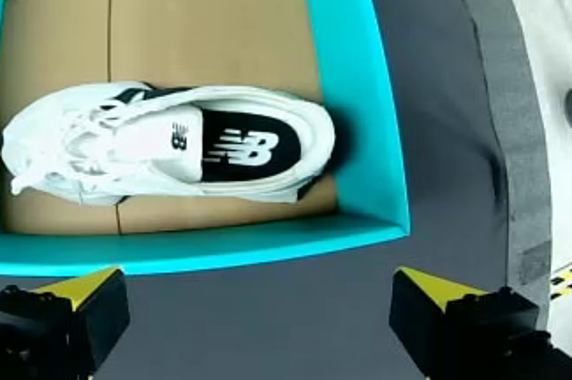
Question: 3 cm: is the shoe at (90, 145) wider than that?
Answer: Yes

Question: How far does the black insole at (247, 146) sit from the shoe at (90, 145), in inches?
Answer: 4.9 in

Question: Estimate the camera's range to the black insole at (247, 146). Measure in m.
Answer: 0.302 m

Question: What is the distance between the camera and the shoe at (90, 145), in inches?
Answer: 10.0 in

